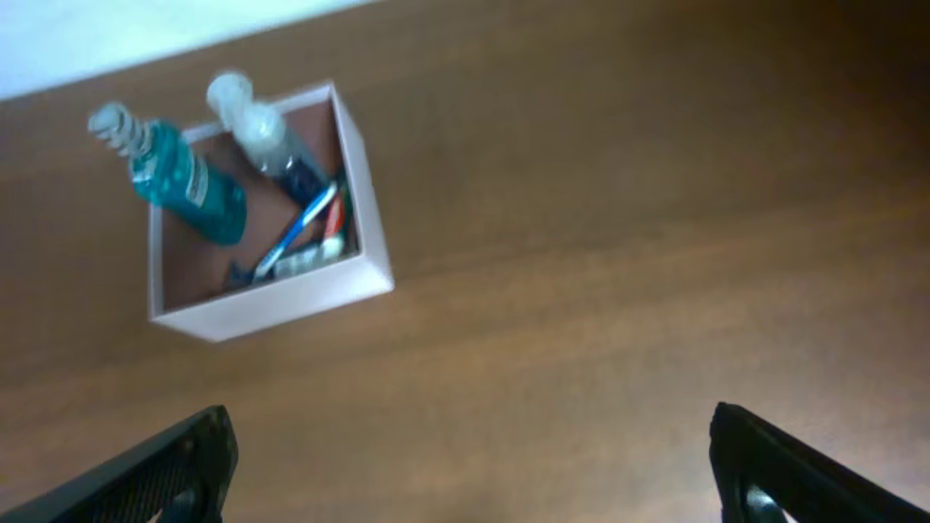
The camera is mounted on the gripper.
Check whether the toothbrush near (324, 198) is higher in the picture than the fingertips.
yes
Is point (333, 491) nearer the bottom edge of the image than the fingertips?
yes
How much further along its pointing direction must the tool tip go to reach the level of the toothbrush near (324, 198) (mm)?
393
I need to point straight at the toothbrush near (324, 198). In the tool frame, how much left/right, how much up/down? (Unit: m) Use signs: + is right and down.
(-0.142, 0.072)
